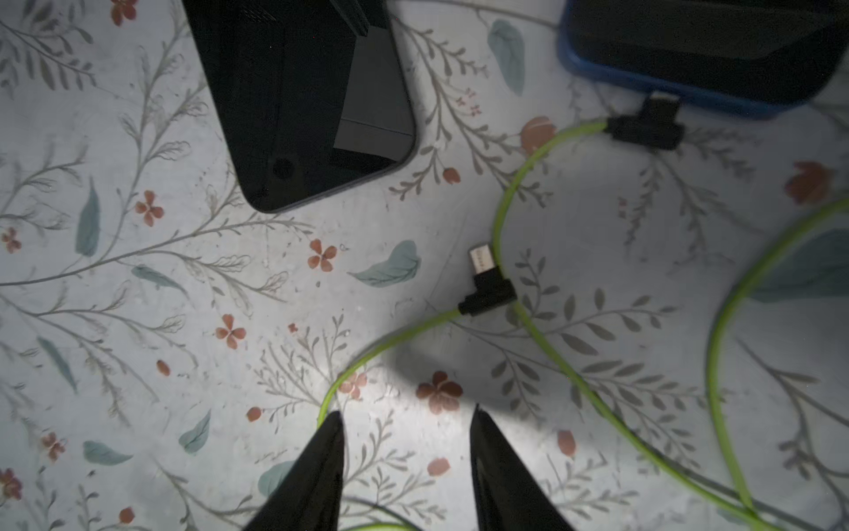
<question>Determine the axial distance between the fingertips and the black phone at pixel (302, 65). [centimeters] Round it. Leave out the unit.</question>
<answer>6</answer>
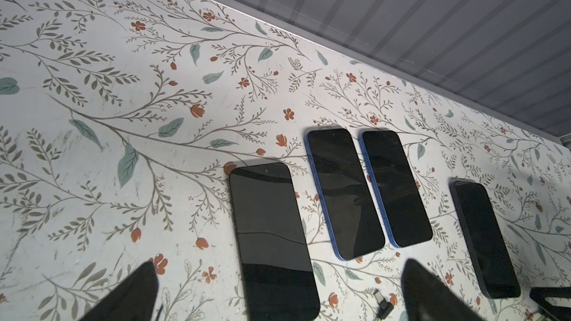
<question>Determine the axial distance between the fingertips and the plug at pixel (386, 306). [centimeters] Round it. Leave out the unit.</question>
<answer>10</answer>
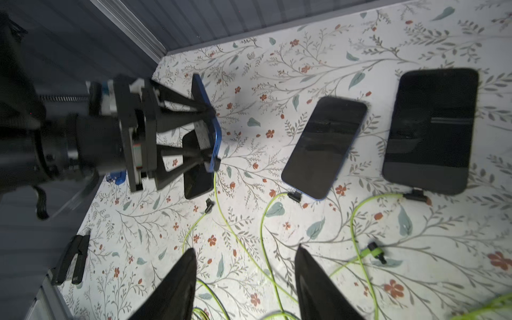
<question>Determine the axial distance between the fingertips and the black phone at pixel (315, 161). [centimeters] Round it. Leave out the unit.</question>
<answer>17</answer>
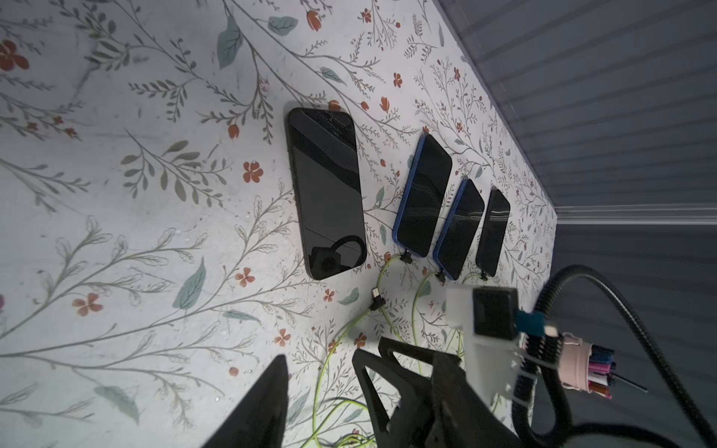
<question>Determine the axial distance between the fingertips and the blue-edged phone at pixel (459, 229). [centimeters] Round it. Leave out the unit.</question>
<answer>28</answer>
